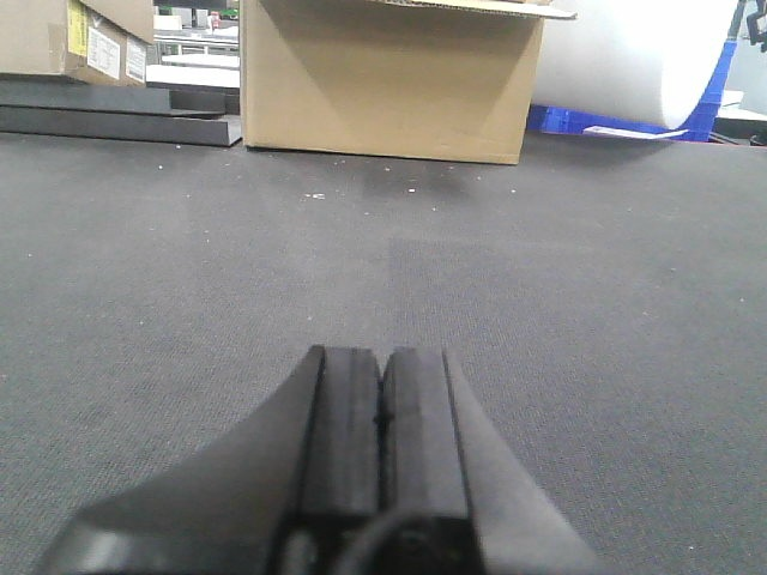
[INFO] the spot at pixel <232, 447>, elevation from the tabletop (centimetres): 15
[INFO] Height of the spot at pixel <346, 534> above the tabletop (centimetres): 15
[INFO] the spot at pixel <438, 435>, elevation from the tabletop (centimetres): 15
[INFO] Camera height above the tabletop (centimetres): 21
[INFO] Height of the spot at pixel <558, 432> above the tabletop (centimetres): 0
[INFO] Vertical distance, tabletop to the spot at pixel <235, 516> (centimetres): 16
